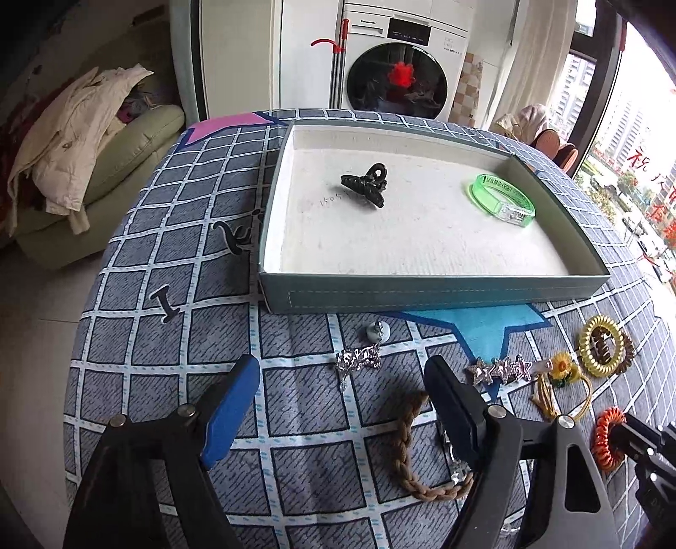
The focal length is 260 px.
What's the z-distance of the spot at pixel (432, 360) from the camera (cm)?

10.4 centimetres

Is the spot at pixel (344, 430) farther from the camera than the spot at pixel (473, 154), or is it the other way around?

the spot at pixel (473, 154)

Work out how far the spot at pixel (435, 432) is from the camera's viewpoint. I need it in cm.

10.8 centimetres

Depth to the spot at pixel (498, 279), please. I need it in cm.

12.3 centimetres

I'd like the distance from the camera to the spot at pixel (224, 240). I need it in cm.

17.1 centimetres

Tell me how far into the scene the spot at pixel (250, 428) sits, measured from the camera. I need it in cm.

10.4 centimetres

